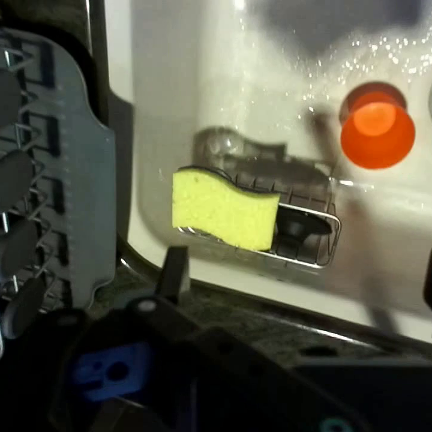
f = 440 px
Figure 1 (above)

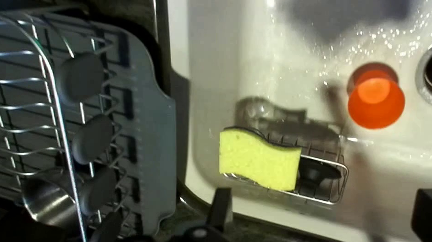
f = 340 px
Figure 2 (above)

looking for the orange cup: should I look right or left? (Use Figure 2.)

Right

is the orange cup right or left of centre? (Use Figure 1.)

Right

